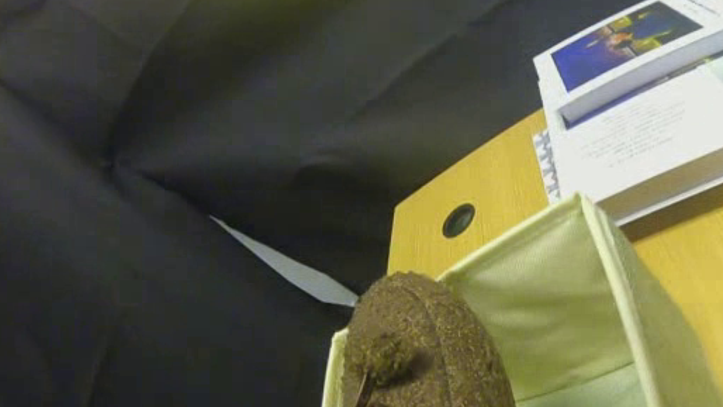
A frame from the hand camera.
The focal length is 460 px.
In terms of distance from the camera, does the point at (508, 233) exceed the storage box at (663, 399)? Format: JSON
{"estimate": true}
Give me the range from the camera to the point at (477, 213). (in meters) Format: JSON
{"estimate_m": 0.587}
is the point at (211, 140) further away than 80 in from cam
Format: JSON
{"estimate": false}
